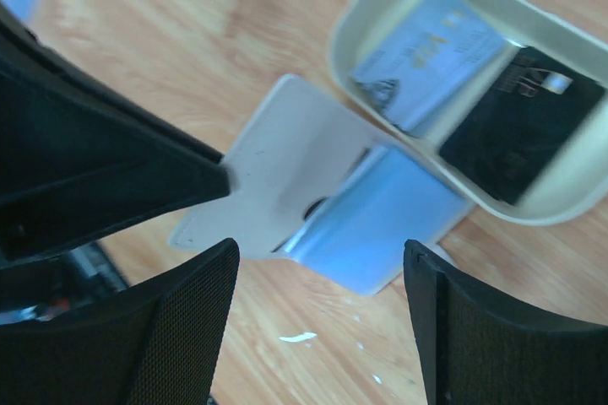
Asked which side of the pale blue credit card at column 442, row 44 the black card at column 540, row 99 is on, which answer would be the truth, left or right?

right

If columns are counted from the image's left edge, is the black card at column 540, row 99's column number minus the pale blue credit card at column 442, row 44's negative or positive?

positive

